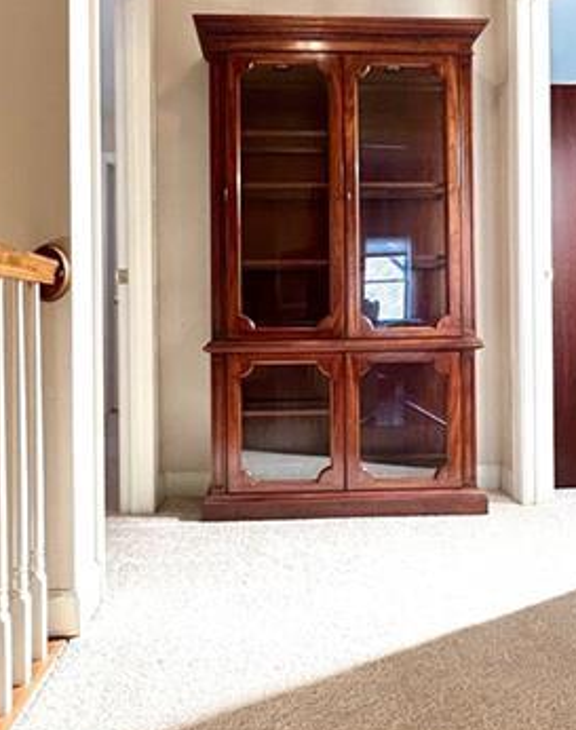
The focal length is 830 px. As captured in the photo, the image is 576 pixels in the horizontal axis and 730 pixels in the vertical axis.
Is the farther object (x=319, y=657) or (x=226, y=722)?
(x=319, y=657)

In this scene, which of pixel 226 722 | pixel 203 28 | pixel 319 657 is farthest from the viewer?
pixel 203 28

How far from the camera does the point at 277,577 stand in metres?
2.30

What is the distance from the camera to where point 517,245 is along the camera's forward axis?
3190 mm

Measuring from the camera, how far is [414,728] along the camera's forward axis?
1.37 metres

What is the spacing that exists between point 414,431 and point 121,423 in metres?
1.11

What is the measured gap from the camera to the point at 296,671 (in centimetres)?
163

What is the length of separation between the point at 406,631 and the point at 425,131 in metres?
1.99

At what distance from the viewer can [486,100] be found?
3461 millimetres

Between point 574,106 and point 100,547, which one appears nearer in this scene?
point 100,547

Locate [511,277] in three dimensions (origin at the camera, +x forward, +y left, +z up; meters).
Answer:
(3.30, -0.91, 0.35)

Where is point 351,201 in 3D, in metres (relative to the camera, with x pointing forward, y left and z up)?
(3.08, -0.24, 0.61)

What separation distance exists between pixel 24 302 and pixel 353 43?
6.16ft

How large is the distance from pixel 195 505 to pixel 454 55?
2016 mm

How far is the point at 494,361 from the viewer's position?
137 inches

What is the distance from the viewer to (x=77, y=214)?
6.33ft

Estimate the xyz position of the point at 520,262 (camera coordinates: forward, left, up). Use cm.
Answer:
(319, -91, 40)

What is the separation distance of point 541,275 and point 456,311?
0.38m

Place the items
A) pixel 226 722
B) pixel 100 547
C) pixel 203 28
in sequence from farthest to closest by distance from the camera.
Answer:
pixel 203 28 > pixel 100 547 > pixel 226 722

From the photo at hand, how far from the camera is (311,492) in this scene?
10.0 feet

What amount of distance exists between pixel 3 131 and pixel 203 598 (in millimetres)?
1228

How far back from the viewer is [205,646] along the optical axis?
1.79 meters
